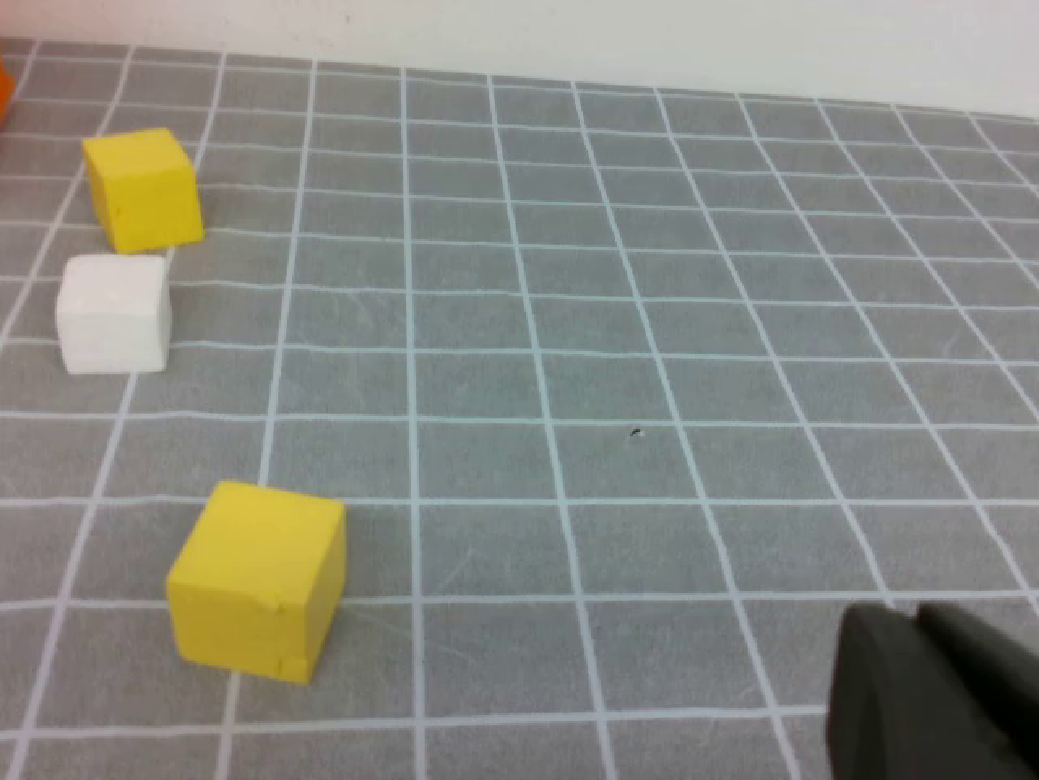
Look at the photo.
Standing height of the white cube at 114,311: 3 centimetres
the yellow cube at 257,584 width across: 4 centimetres
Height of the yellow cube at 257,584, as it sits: 4 centimetres
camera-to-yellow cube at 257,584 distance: 24 centimetres
